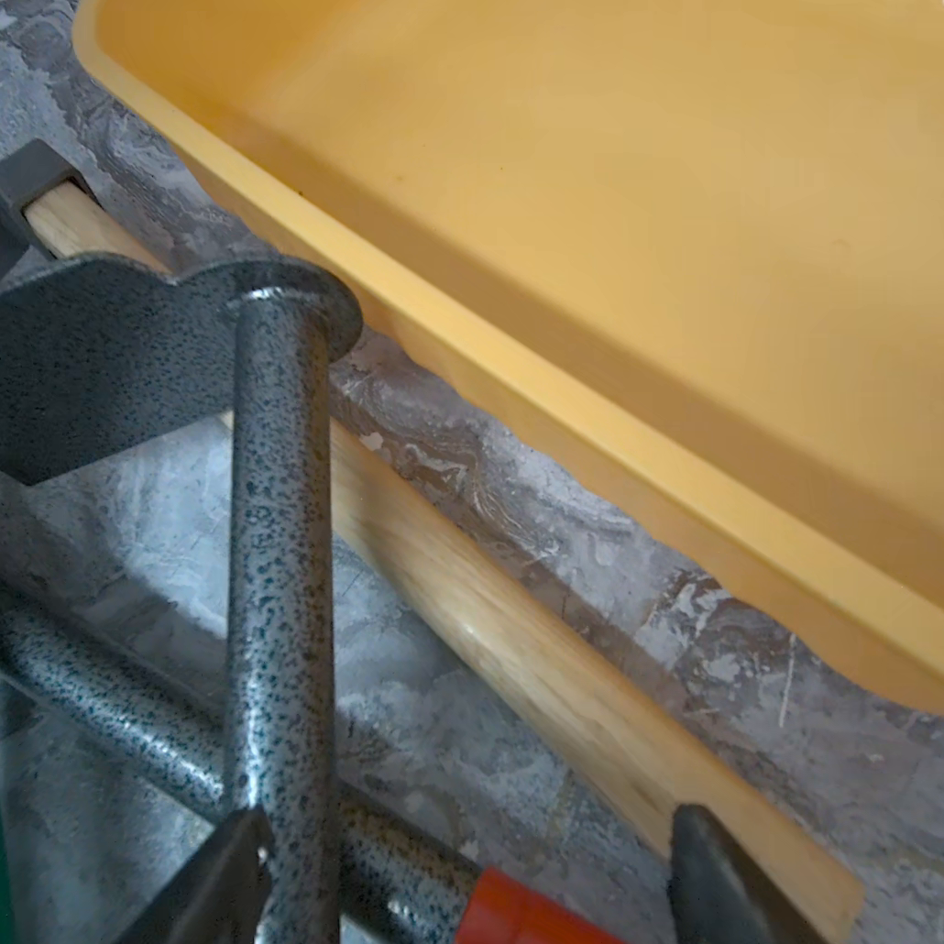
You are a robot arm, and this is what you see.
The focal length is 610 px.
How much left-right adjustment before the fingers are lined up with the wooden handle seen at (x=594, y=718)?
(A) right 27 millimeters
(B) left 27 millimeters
(A) right 27 millimeters
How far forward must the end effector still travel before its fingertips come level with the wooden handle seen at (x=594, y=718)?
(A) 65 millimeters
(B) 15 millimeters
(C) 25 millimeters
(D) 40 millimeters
(D) 40 millimeters
